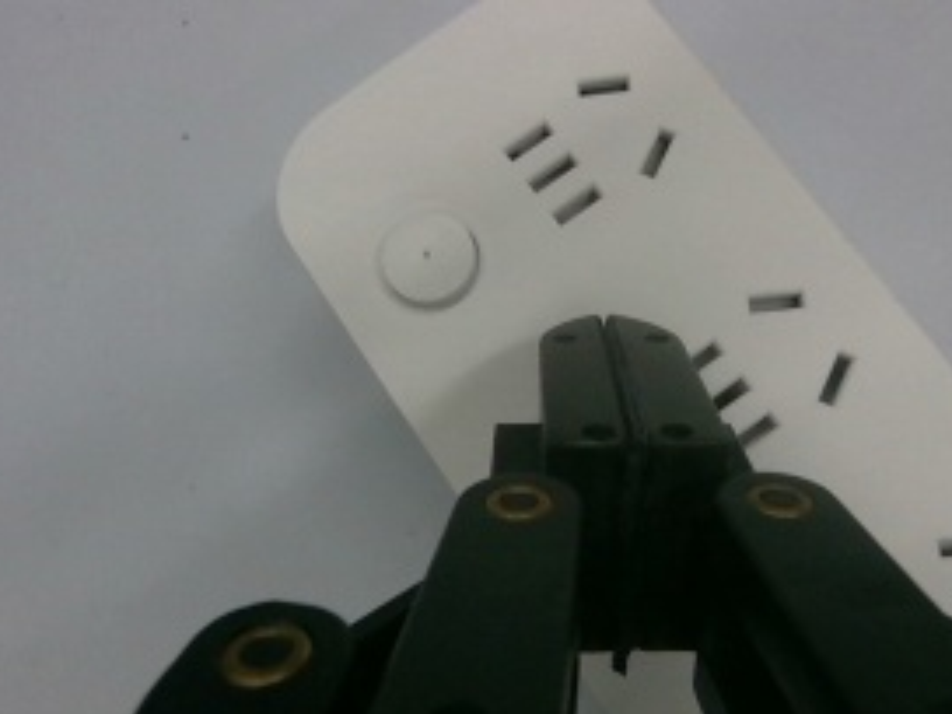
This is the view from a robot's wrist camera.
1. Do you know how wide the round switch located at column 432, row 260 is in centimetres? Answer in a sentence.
I'd say 1.4cm.
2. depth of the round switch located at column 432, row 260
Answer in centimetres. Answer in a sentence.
That's 11.2cm.
